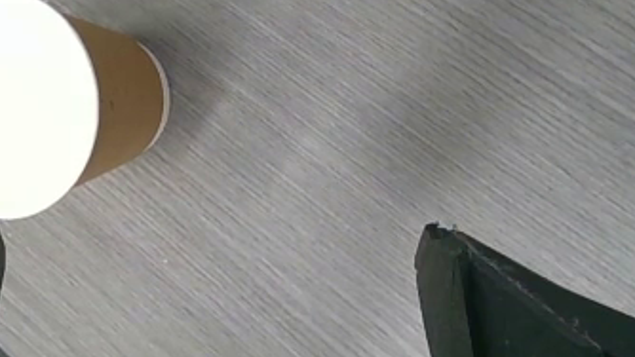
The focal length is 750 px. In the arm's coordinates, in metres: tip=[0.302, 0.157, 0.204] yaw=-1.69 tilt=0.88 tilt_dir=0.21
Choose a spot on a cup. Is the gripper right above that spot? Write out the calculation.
Cup: at (33, 99)
Where the gripper would land: (373, 174)
Error right in the picture ≈ -0.111 m
Error up in the picture ≈ 0.031 m
Picture right, in the arm's axes = (cos(yaw), sin(yaw)) = (cos(-1.69), sin(-1.69)) = (-0.119, -0.993)
Picture up, in the arm's axes = (-sin(yaw), cos(yaw)) = (0.993, -0.119)
Move = error right · picture right + error up · picture up = -0.111 · (-0.119, -0.993) + 0.031 · (0.993, -0.119) = (0.044, 0.107) m
Target = tip + move = (0.302, 0.157) + (0.044, 0.107) = (0.346, 0.264) m
Length of the move = √(0.044² + 0.107²) = 0.116 m
Lined up (within 0.02 m)? 0.116 ≥ 0.02, so no
